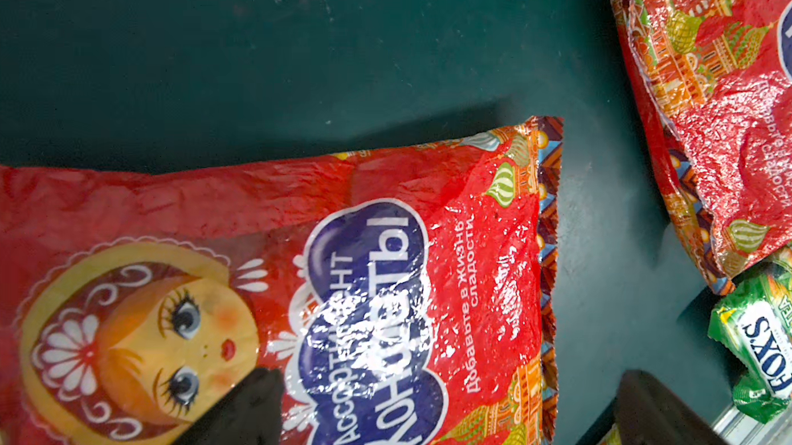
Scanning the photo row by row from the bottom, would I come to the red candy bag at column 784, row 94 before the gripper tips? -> No.
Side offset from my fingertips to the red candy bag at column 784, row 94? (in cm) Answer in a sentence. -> The TCP must translate sideways to align with the red candy bag at column 784, row 94, by 19.3 centimetres right.
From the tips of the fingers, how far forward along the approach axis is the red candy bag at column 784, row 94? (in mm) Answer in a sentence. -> The forward offset of the red candy bag at column 784, row 94 from the gripper's fingertips along the approach axis is 155 millimetres.
